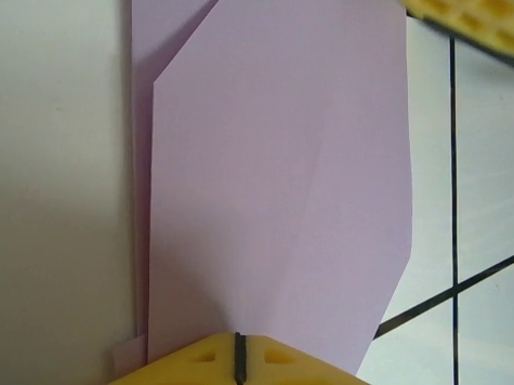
Question: tool tip to the paper at (282, 180), distance please
Use millimetres.
Answer: 42 mm

